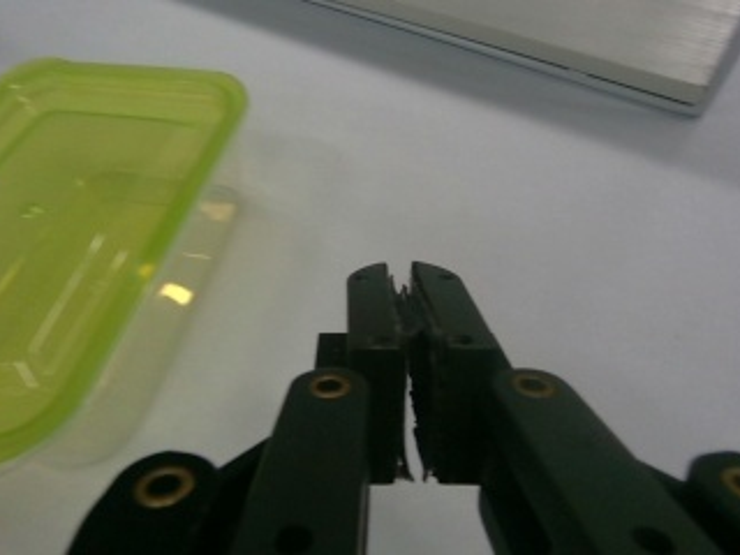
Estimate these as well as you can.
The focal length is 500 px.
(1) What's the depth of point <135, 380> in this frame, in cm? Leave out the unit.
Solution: 18.0
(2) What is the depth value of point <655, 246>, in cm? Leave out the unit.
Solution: 20.2
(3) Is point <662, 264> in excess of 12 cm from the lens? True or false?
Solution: True.
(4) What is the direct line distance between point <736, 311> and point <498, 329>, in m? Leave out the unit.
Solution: 0.086
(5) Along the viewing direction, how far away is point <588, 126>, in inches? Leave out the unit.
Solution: 9.6
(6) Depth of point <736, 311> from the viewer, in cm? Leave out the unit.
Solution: 18.4
